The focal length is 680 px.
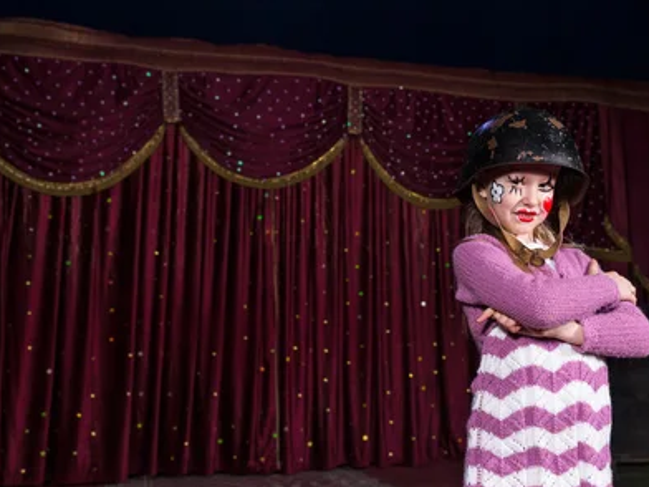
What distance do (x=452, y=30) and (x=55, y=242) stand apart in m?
2.65

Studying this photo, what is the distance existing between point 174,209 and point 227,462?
1524 mm

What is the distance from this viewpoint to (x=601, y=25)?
4.03 m

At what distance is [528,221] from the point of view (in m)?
1.21

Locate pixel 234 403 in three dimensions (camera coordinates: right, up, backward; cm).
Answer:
(-52, -93, -405)

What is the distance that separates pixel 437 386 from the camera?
4.41 metres

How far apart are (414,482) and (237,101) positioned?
2464 millimetres

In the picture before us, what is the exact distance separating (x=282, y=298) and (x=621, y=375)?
201 cm

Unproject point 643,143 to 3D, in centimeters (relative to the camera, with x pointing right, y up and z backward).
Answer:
(232, 73, -476)

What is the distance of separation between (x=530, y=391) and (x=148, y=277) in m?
3.23

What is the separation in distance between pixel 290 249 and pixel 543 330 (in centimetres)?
324

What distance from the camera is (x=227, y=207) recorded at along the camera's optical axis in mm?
4204

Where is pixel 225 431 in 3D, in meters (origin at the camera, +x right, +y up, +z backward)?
(-0.57, -1.10, -4.08)

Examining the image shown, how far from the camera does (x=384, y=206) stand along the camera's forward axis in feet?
14.7

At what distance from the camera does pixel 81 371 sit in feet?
12.8

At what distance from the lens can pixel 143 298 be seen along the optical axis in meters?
4.02

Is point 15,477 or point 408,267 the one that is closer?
point 15,477

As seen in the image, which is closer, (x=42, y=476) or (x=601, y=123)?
(x=42, y=476)

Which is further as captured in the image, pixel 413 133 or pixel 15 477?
pixel 413 133

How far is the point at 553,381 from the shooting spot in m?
1.09

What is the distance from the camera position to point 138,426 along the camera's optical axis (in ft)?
12.9
